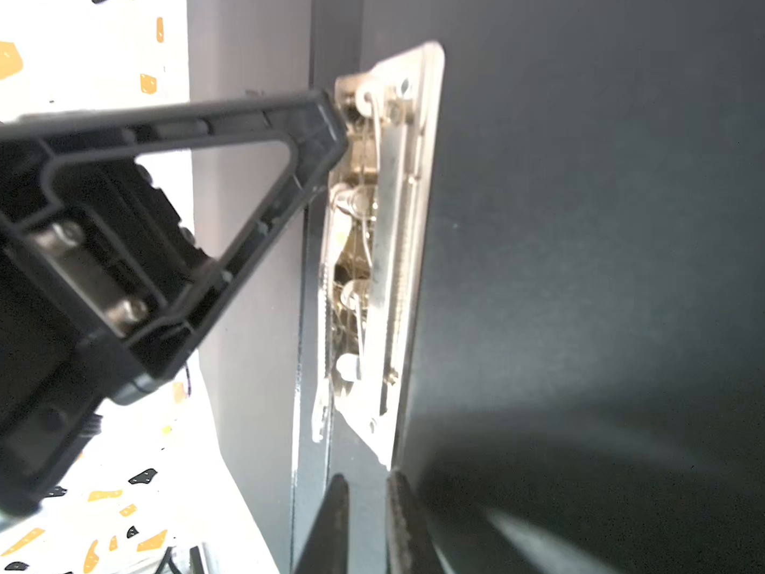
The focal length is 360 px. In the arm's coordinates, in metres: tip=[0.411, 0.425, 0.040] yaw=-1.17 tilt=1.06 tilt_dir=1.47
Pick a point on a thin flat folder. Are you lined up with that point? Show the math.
Thin flat folder: pixel (641, 245)
Going straight down, the gripper lands at: (384, 482)
Error right in the picture ≈ 0.058 m
Error up in the picture ≈ 0.057 m
Picture right, in the arm's axes = (cos(yaw), sin(yaw)) = (cos(-1.17), sin(-1.17)) = (0.390, -0.921)
Picture up, in the arm's axes = (-sin(yaw), cos(yaw)) = (0.921, 0.390)
Move = error right · picture right + error up · picture up = 0.058 · (0.390, -0.921) + 0.057 · (0.921, 0.390) = (0.075, -0.031) m
Target = tip + move = (0.411, 0.425) + (0.075, -0.031) = (0.486, 0.394) m
Length of the move = √(0.075² + (-0.031)²) = 0.081 m
Lined up (within 0.02 m)? 0.081 ≥ 0.02, so no
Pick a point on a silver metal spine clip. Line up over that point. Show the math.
Silver metal spine clip: pixel (378, 245)
Going straight down, the gripper lands at: (384, 482)
Error right in the picture ≈ 0.009 m
Error up in the picture ≈ 0.059 m
Picture right, in the arm's axes = (cos(yaw), sin(yaw)) = (cos(-1.17), sin(-1.17)) = (0.390, -0.921)
Picture up, in the arm's axes = (-sin(yaw), cos(yaw)) = (0.921, 0.390)
Move = error right · picture right + error up · picture up = 0.009 · (0.390, -0.921) + 0.059 · (0.921, 0.390) = (0.058, 0.015) m
Target = tip + move = (0.411, 0.425) + (0.058, 0.015) = (0.469, 0.440) m
Length of the move = √(0.058² + 0.015²) = 0.060 m
Lined up before the move (within 0.02 m)? 0.060 ≥ 0.02, so no
